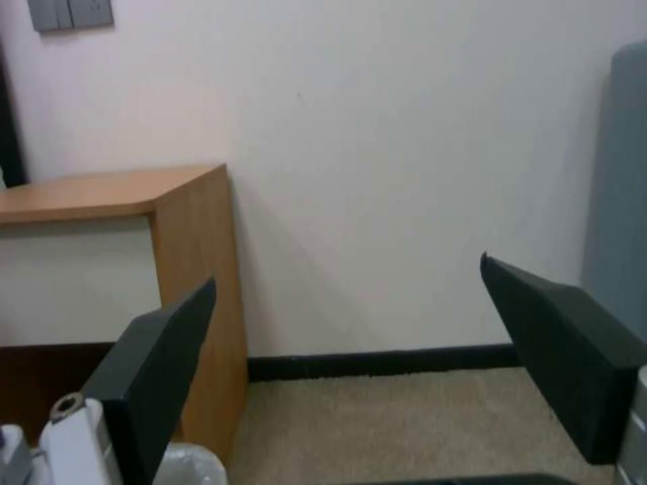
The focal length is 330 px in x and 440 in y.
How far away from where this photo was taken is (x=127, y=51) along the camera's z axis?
702mm

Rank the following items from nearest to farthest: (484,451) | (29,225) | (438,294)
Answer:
(29,225) < (484,451) < (438,294)

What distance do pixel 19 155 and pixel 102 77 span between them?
240mm

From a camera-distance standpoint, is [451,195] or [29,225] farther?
[451,195]

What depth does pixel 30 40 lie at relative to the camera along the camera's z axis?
703mm

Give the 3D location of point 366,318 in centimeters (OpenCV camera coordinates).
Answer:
(10.7, 14.1, 81.9)

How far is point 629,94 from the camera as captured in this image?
607mm

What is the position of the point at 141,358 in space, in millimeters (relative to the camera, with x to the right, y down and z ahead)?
(-45, 21, 81)

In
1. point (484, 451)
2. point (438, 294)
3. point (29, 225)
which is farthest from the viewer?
point (438, 294)

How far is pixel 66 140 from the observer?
2.440 ft

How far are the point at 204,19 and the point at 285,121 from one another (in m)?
0.229

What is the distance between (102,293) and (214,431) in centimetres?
28.0

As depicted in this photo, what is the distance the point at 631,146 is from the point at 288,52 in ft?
2.219

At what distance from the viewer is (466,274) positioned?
0.782 m

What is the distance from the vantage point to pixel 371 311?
2.669 feet

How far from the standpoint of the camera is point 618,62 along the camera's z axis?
636 millimetres

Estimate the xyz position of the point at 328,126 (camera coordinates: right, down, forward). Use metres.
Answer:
(0.011, -0.193, 0.722)

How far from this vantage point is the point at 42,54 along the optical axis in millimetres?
708

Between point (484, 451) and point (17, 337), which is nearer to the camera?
point (17, 337)

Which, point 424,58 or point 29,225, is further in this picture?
point 424,58

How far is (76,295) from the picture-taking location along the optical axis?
1.558 feet

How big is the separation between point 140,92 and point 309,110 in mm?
374

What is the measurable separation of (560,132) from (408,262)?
0.387 metres
